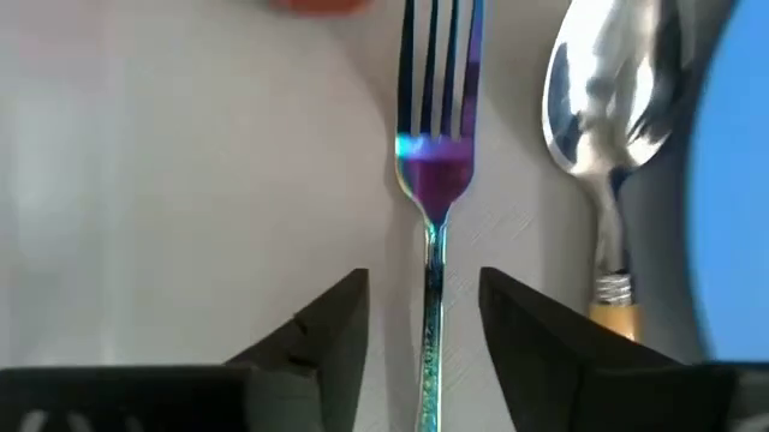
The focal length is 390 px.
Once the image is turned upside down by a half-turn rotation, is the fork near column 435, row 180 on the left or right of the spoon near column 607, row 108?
right
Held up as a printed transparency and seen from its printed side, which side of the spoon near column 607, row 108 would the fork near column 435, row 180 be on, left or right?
left
